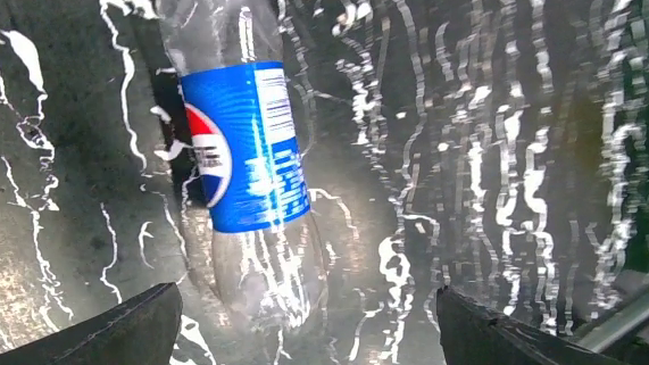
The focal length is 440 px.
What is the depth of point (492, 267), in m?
0.404
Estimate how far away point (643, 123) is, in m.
0.475
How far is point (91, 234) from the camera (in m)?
0.236
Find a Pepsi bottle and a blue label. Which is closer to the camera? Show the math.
Pepsi bottle: pixel (219, 25), depth: about 24.4 cm
Blue label: pixel (236, 105), depth: about 20.0 cm
Comparison: 20.0 < 24.4
Answer: blue label
